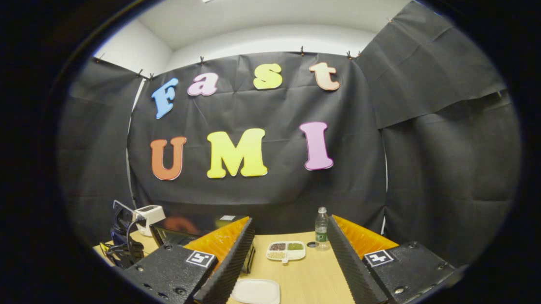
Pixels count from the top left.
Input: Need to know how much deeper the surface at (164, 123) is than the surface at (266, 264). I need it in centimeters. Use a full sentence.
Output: With the surface at (266, 264) set to zero depth, the surface at (164, 123) sits at 51.5cm.
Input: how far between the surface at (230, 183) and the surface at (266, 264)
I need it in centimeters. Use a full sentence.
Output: From the surface at (230, 183) to the surface at (266, 264) it is 55.2cm.
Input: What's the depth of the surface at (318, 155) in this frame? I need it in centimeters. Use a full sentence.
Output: The z-distance from the camera to the surface at (318, 155) is 87.1cm.
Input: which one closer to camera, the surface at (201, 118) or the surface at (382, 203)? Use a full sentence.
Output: Comparing how far the surface at (201, 118) and the surface at (382, 203) are from the camera, the nearer is the surface at (382, 203).
